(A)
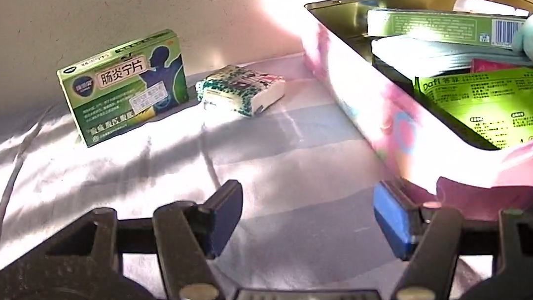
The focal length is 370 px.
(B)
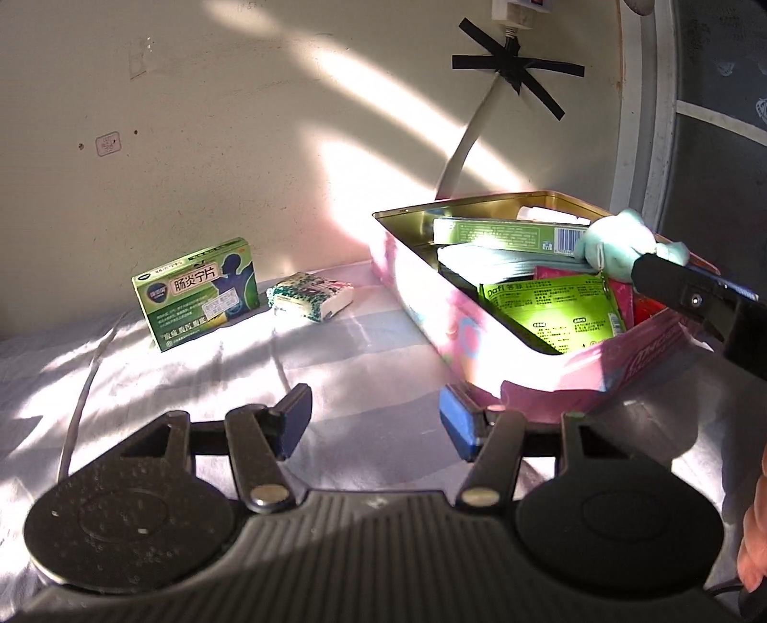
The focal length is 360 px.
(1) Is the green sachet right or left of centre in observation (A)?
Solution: right
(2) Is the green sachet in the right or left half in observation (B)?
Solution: right
